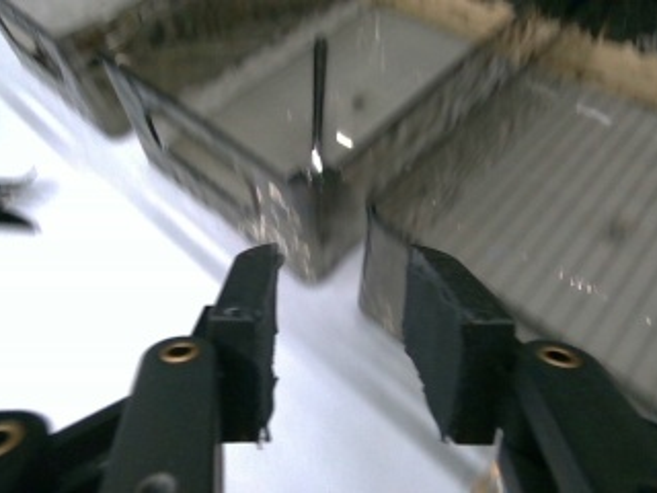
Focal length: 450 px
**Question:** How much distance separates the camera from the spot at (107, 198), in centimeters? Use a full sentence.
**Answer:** The spot at (107, 198) appears at a camera distance of 26.8 cm.

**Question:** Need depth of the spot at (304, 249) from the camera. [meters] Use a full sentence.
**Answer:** The estimated depth of the spot at (304, 249) from the camera is 0.207 m.

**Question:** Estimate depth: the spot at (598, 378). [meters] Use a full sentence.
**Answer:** Looking through the camera, the spot at (598, 378) is about 0.064 m away.

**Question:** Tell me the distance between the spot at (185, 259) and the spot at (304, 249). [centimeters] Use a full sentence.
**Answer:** Taking depth into account, the spot at (185, 259) and the spot at (304, 249) are 7.6 cm apart.

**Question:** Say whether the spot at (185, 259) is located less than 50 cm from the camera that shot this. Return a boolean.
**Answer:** True

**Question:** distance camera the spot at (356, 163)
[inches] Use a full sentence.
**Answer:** In this image, the depth of the spot at (356, 163) is roughly 7.2 in.

